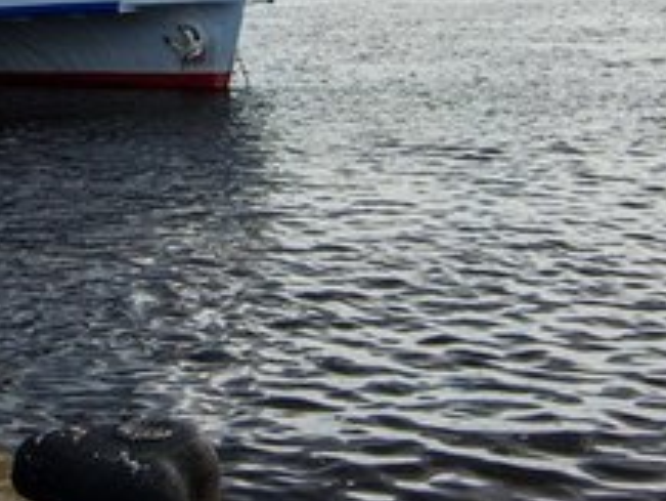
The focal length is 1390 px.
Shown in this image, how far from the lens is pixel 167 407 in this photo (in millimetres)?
8185

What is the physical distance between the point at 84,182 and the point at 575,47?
82.0 feet

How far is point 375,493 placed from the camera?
7001 millimetres

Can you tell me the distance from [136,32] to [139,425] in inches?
860

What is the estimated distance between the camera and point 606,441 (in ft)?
25.6

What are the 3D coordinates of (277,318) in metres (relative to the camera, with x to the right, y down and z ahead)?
(-0.41, 0.49, 10.27)

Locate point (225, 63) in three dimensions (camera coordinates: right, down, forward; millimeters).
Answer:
(-1970, -3446, 25455)

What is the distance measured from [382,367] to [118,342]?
1841mm

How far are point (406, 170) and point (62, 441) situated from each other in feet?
44.4

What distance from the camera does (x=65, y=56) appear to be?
2573 cm

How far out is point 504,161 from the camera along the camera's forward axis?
17.9 meters

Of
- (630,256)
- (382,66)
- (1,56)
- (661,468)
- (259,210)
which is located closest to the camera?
(661,468)

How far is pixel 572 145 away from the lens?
759 inches

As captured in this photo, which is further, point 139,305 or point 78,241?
point 78,241

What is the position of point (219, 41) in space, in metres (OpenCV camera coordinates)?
(-2.06, -3.81, 25.17)

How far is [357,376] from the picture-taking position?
29.0ft

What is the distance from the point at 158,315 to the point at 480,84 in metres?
18.9

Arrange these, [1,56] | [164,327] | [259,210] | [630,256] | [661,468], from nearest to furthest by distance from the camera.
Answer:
[661,468], [164,327], [630,256], [259,210], [1,56]

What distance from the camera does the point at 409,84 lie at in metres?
28.8

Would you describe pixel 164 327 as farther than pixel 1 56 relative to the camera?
No

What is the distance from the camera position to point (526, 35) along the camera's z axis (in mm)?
44892

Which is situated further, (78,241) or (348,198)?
(348,198)

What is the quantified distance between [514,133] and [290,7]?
183 ft
